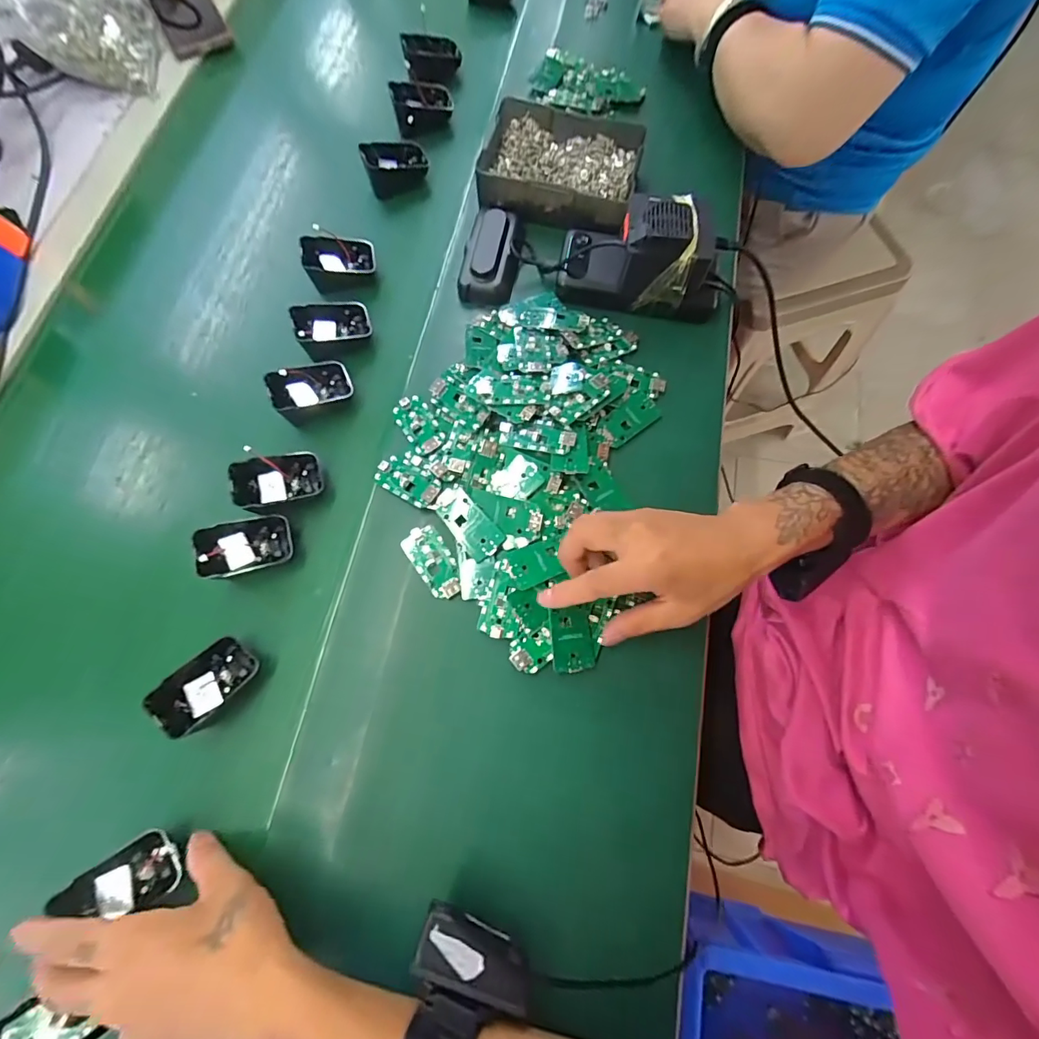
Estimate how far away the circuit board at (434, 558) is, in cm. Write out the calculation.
Edge pixels: (412, 528), (457, 596)
Physical span ≈ 6.7 cm
Apparent span = √((457 − 412)² + (596 − 528)²) = 82 px
Focal length ≈ 470 px
Distance = focal length × physical span ÷ apparent span = 470 × 6.7 ÷ 82 = 38.4 cm
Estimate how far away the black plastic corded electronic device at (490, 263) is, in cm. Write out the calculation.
Edge pixels: (503, 209), (480, 307)
Physical span ≈ 10.0 cm
Apparent span = √((503 − 480)² + (307 − 209)²) = 101 px
Distance = focal length × physical span ÷ apparent span = 470 × 10.0 ÷ 101 = 46.5 cm
